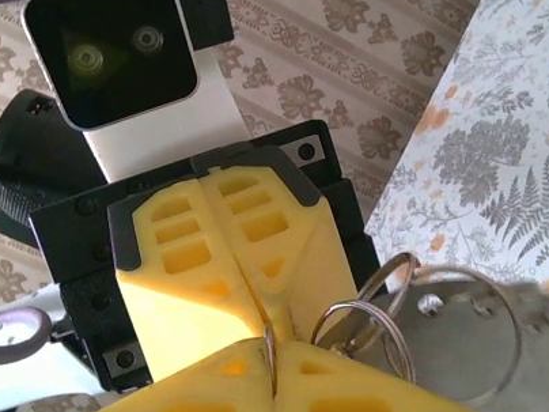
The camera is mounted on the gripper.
<question>Under 30 centimetres from the camera, the surface at (93, 264)?</question>
<answer>yes</answer>
<question>How far back from the lens is the surface at (507, 124)? In cm, please. Round it. Spell it out.</question>
<answer>fifty-six centimetres</answer>
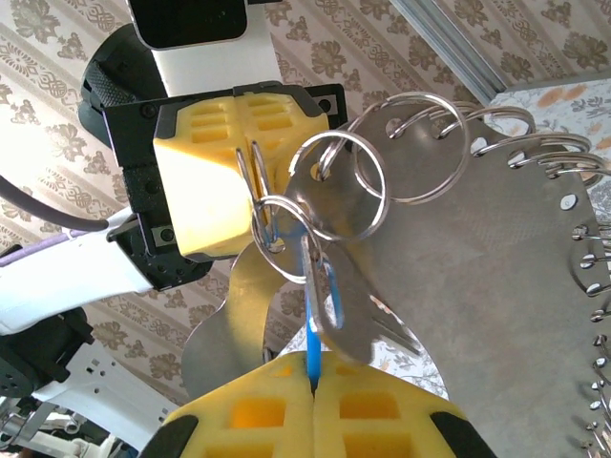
<question>Under 20 centimetres from the camera, the surface at (197, 179)?</question>
<answer>yes</answer>
<question>How far back from the lens is the surface at (89, 234)? In cm, please. Round it. Spell it out.</question>
<answer>twenty-eight centimetres</answer>
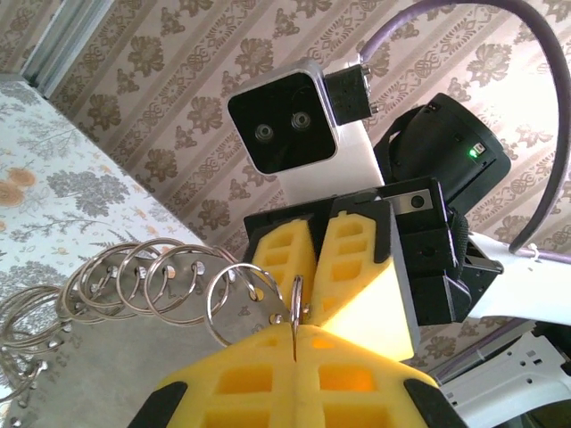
<question>Under 33 centimetres from the camera, the surface at (498, 112)?</question>
<answer>no</answer>
<question>How far back from the lens is the surface at (300, 365)? In cm, please. Round it. Spell it out.</question>
<answer>seven centimetres</answer>
